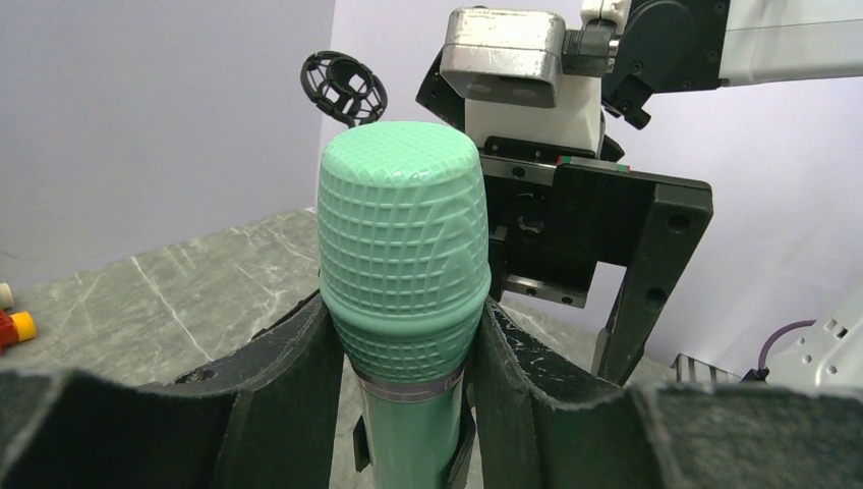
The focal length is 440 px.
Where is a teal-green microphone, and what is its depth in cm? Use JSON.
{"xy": [403, 221], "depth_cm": 9.0}
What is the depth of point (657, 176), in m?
0.178
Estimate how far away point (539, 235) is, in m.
0.228
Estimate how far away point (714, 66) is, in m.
0.232
